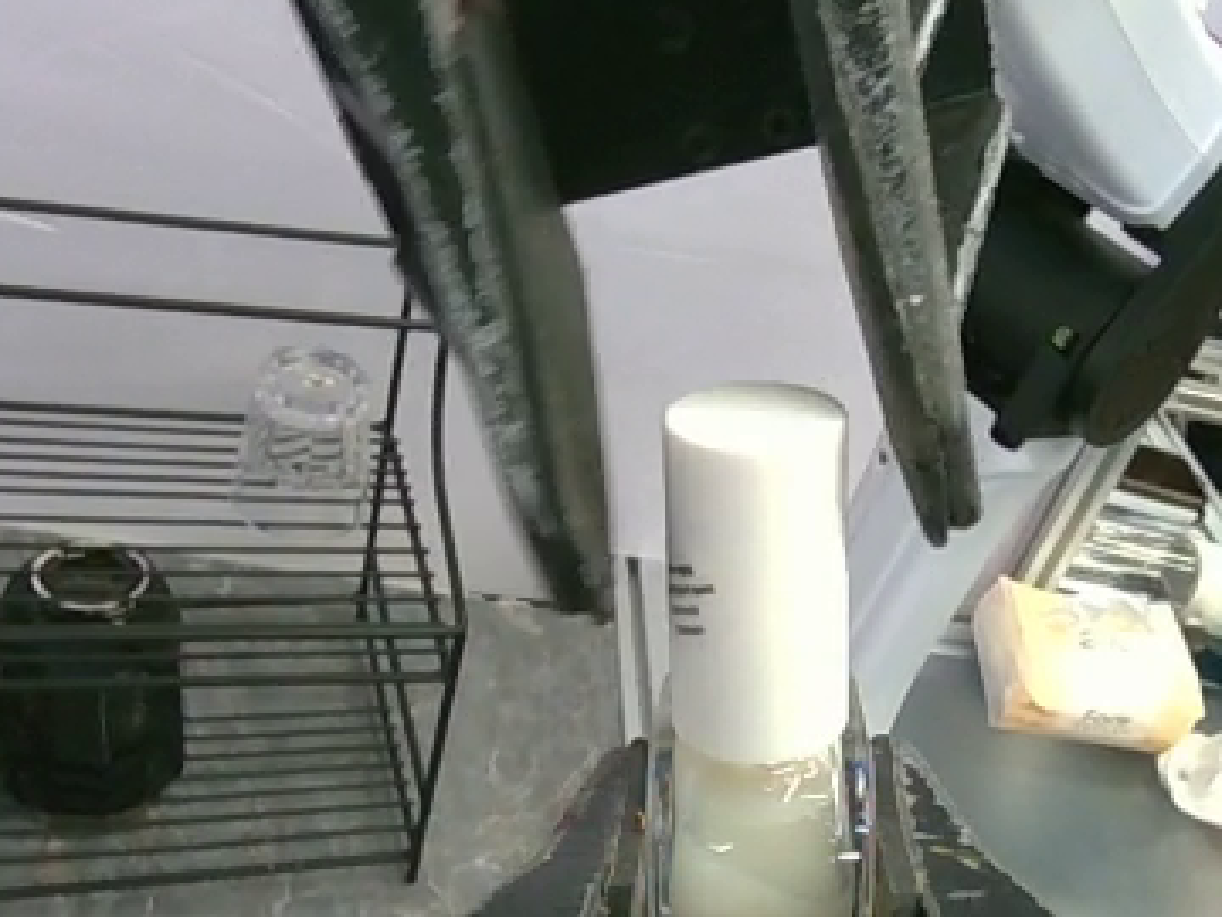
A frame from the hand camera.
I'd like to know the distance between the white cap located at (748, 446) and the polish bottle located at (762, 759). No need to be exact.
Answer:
3 cm
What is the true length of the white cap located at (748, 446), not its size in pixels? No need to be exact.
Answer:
3 cm
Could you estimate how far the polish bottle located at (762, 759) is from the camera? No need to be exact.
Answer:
12 cm
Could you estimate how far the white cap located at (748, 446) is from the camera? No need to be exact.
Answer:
11 cm
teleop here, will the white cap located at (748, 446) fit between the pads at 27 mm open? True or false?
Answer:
true
